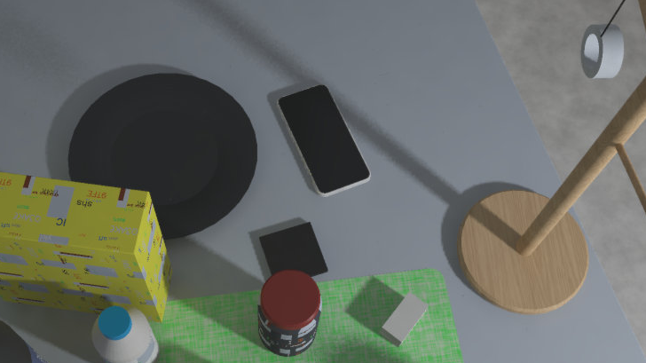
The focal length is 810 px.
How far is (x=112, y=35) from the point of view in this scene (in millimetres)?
1058

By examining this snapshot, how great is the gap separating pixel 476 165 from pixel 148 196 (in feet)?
1.462

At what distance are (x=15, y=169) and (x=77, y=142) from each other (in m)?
0.081

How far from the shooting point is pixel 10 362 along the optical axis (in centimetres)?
67.6

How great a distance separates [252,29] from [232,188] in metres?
0.239

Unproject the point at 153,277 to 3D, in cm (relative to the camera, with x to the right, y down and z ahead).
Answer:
(-16.9, 9.6, 80.8)

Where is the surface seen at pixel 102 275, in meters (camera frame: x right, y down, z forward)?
(-0.210, 0.089, 0.770)

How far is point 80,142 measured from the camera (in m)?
0.973

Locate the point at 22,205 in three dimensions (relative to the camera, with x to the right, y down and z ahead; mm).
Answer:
(-267, 21, 716)

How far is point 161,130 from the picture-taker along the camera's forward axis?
3.276 ft

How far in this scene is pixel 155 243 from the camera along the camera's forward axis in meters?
0.798

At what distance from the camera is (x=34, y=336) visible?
0.883m

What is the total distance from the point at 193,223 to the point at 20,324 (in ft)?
0.718

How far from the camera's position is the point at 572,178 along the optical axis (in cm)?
77.8

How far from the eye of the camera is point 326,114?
1.019 metres

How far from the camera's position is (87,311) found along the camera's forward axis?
0.895 m

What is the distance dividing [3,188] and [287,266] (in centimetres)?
33.5

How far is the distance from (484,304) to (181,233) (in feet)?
1.168
